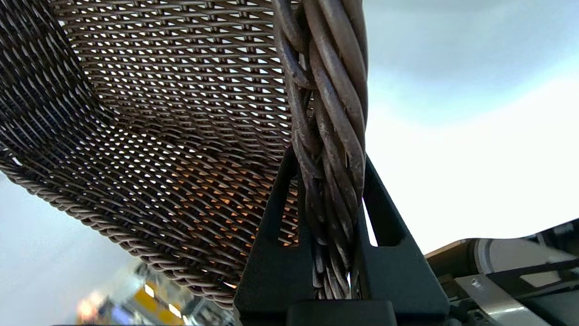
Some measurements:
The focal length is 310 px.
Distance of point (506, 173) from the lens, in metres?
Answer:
The depth is 0.314 metres.
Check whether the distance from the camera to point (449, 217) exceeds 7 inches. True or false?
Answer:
true
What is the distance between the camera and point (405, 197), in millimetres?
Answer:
The depth is 405 millimetres.
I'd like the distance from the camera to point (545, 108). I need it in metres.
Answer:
About 0.264 metres.
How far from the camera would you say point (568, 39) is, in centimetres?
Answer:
Point (568, 39) sits about 23.0 centimetres away.
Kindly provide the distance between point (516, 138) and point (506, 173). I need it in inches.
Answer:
~1.7 inches
